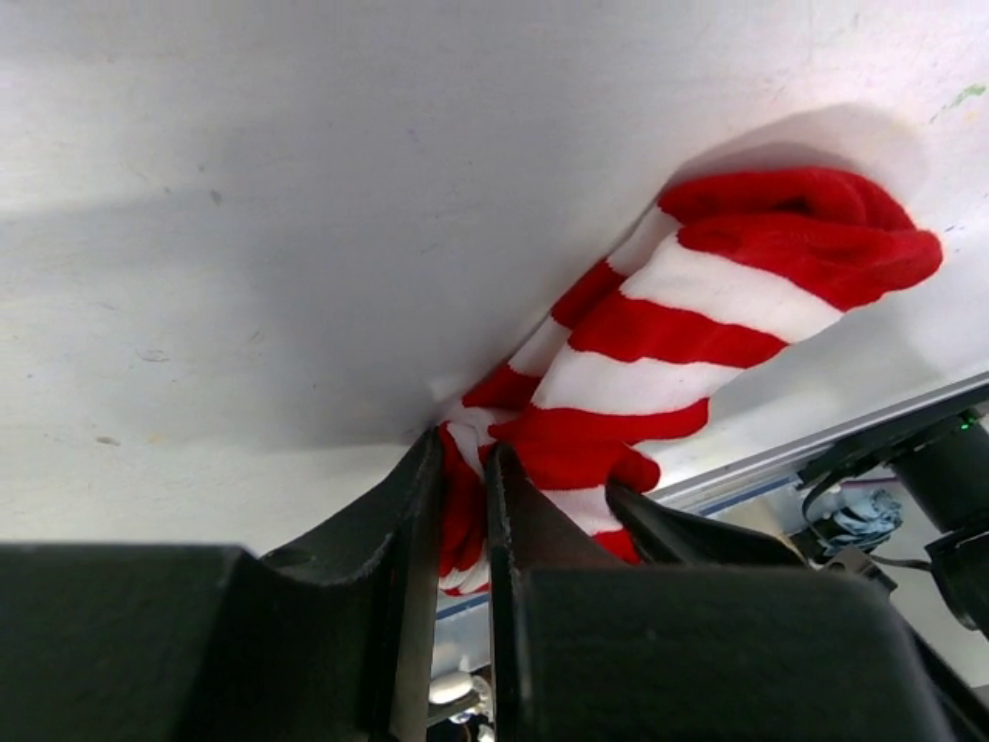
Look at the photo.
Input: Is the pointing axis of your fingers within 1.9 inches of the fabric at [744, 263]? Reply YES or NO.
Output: NO
